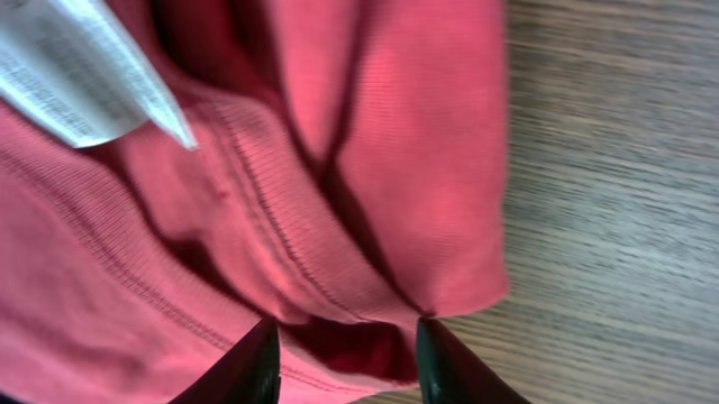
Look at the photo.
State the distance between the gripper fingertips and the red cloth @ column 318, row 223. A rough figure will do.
3 cm.
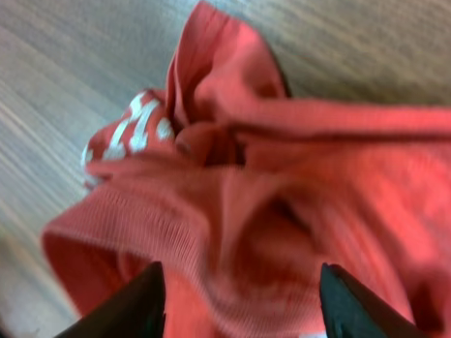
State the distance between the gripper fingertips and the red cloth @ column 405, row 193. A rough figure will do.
7 cm.
